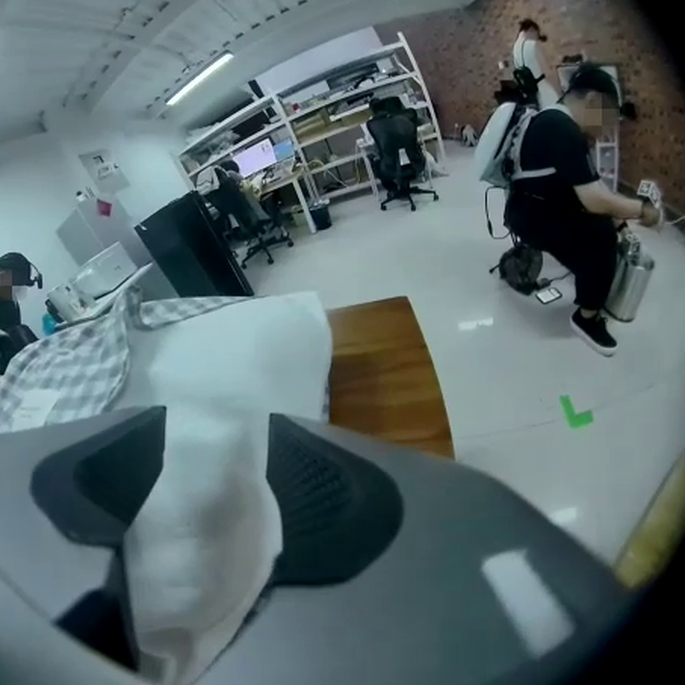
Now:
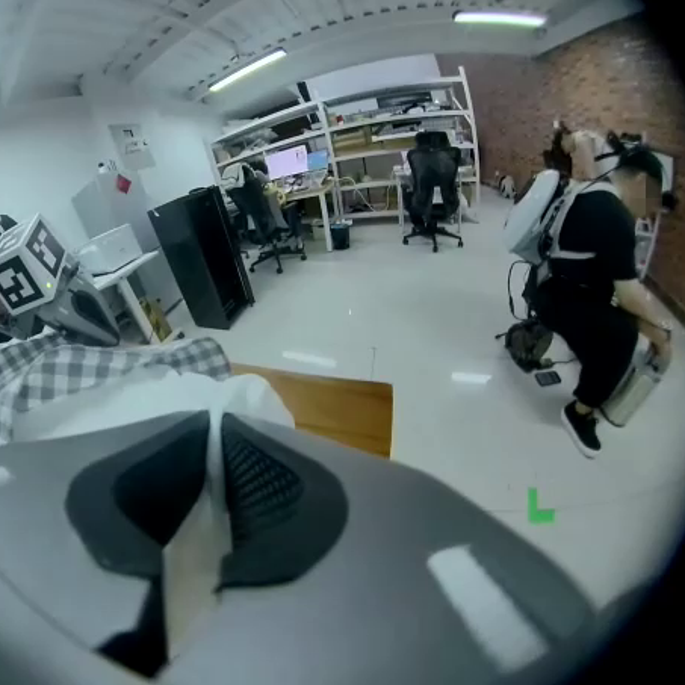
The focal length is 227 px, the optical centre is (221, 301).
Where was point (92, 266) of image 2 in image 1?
[91, 289]
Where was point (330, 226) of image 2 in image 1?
[309, 208]
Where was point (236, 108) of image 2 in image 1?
[195, 117]
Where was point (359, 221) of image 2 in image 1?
[335, 199]
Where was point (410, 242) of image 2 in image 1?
[388, 207]
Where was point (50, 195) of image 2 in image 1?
[34, 232]
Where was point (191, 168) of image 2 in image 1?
[165, 182]
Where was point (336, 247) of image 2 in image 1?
[319, 227]
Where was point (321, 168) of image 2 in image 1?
[288, 156]
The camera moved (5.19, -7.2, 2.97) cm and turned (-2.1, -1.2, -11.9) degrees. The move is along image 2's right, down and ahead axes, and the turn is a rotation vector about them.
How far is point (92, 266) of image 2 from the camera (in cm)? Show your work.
Same point in image 1: (91, 289)
Lens distortion: too large to triangulate
Depth by eye ≈ 140.2 cm
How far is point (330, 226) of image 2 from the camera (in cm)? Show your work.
Same point in image 1: (309, 208)
Lens distortion: too large to triangulate
Depth by eye ≈ 228.4 cm
